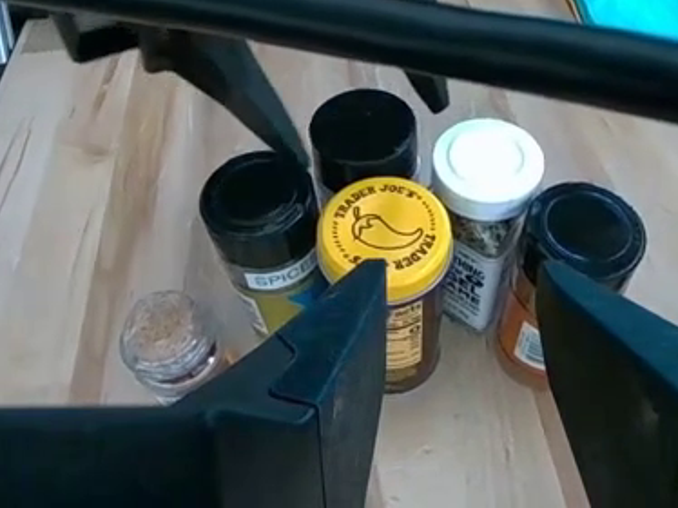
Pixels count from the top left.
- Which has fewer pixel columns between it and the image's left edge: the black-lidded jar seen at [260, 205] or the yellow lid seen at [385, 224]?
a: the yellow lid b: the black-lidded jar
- b
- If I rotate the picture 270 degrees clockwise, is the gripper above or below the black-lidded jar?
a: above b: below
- a
